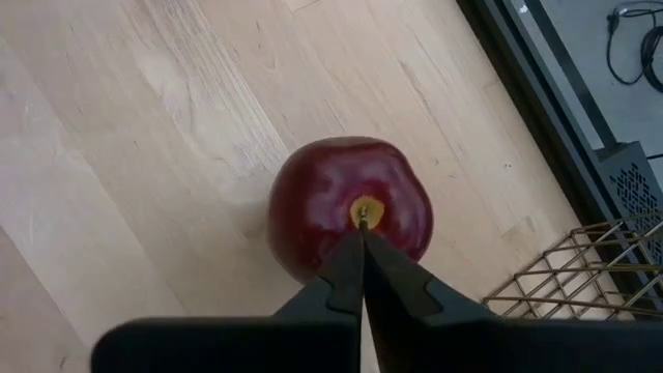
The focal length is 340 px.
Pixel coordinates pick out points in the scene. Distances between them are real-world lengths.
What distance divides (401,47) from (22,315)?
257mm

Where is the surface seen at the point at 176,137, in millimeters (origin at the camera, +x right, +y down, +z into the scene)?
(-87, -28, 185)

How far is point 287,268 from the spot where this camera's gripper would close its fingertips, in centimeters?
3.8

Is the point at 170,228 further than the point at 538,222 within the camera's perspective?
No

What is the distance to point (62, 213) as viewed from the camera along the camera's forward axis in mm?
169

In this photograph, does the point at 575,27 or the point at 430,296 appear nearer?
the point at 430,296

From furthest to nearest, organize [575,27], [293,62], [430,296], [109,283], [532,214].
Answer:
1. [575,27]
2. [532,214]
3. [293,62]
4. [109,283]
5. [430,296]

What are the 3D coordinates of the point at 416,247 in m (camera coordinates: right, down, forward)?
(0.031, 0.022, 0.125)

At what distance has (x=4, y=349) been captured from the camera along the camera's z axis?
0.519ft

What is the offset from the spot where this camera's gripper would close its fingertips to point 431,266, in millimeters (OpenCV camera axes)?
(51, 32, 105)

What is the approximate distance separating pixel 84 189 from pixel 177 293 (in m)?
0.07

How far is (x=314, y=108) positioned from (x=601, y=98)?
5.421 ft

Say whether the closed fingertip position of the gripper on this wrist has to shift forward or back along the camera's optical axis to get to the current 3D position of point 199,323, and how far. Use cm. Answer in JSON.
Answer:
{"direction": "back", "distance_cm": 7.5}

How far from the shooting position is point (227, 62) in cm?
19.5

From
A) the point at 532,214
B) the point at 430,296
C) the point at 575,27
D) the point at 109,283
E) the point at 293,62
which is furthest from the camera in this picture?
the point at 575,27

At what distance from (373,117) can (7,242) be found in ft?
0.67

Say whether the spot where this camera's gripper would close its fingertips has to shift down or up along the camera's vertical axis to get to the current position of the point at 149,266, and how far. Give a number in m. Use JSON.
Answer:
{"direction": "down", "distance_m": 0.023}

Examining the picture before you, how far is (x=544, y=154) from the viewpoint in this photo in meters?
0.24

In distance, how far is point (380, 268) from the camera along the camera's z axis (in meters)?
0.08

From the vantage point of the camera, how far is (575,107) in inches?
52.80

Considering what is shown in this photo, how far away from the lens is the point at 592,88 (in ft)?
4.50

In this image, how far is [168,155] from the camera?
183 millimetres

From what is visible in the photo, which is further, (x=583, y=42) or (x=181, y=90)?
(x=583, y=42)

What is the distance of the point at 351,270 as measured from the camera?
0.08 m

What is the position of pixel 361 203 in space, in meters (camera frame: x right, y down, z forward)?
(0.010, 0.006, 0.121)

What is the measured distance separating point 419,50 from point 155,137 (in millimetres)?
173
